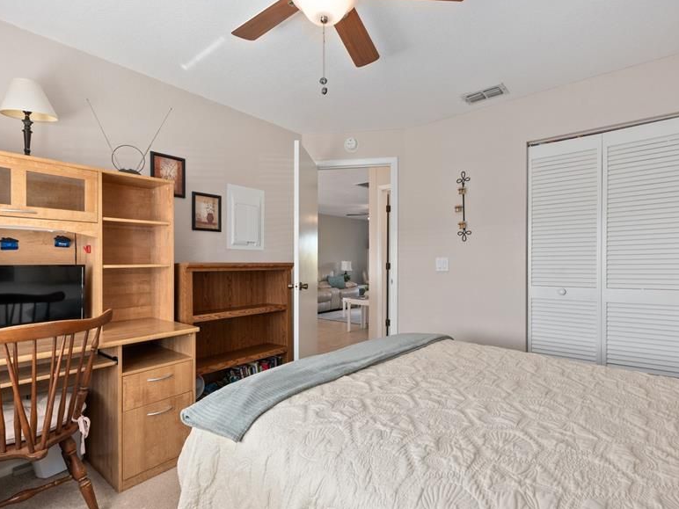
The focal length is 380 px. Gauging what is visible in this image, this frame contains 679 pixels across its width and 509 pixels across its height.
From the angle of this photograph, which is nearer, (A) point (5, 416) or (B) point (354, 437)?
(B) point (354, 437)

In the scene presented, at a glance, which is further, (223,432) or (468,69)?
(468,69)

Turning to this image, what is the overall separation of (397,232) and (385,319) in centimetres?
169

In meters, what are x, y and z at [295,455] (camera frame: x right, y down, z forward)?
(-0.11, 0.53, 0.99)

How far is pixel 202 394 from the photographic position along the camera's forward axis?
269 centimetres

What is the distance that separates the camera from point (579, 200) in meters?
2.69

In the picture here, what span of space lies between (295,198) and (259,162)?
80 centimetres

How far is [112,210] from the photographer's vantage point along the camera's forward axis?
240 centimetres

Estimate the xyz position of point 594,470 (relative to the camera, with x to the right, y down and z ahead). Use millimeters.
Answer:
(585, 497, 861)

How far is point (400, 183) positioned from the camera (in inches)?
140

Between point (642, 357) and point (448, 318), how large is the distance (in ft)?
4.36

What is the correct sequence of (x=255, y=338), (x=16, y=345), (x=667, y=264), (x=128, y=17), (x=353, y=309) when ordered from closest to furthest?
(x=16, y=345) < (x=128, y=17) < (x=667, y=264) < (x=255, y=338) < (x=353, y=309)

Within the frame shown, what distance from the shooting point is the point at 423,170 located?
3443mm

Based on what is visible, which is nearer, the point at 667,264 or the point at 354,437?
the point at 354,437

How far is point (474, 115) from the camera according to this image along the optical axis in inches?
125

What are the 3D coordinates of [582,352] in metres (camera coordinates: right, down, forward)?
(1.72, 0.69, 2.68)

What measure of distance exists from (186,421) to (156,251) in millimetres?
1503

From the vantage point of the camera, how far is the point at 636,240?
246 centimetres

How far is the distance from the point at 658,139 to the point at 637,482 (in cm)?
242

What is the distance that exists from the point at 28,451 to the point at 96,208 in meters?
1.16

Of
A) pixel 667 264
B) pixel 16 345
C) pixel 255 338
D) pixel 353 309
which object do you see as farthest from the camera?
pixel 353 309

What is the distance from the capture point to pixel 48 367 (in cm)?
183

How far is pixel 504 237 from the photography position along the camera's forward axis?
301 centimetres
